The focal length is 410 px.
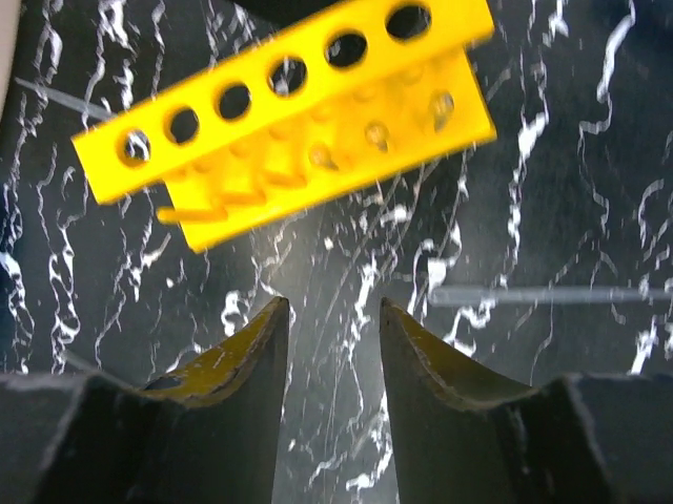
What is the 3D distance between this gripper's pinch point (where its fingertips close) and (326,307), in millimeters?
162

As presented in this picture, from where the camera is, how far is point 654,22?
250mm

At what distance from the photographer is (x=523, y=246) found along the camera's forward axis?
279mm

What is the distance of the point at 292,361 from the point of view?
320mm

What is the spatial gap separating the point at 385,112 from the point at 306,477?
0.935 ft

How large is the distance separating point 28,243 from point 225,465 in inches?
15.25

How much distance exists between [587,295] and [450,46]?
18.9 cm

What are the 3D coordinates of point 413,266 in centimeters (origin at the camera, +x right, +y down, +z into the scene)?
(5.2, 0.7, 29.4)

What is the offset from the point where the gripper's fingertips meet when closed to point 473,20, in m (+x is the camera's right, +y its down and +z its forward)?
(0.062, -0.126, 0.036)

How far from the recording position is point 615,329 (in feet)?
0.897

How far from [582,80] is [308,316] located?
245mm

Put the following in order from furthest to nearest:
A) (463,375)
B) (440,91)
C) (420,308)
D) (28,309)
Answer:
(28,309) → (420,308) → (440,91) → (463,375)

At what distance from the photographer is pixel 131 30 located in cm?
31.4

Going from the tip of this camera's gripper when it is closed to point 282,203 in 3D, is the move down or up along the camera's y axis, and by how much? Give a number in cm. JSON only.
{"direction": "up", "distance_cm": 5.7}

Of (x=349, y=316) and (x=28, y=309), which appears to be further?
(x=28, y=309)

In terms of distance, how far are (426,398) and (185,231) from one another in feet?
0.907

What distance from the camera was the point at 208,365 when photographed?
0.280 ft

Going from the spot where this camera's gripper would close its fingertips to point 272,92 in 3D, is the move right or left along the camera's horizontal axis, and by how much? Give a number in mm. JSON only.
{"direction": "left", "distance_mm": 33}

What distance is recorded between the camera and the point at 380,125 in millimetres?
274

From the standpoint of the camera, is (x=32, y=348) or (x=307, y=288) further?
(x=32, y=348)

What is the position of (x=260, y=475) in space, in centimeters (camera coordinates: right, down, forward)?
(-1.8, 4.9, 9.1)

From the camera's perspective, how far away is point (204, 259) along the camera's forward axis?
0.324 metres

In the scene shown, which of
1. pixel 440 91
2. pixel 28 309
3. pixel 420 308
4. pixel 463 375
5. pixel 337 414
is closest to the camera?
pixel 463 375

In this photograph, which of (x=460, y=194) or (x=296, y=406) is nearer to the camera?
(x=460, y=194)

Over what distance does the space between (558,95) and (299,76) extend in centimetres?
17.5

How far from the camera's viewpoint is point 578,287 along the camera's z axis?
27.5 centimetres

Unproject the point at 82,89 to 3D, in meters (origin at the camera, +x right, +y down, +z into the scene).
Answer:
(-0.208, -0.134, 0.328)
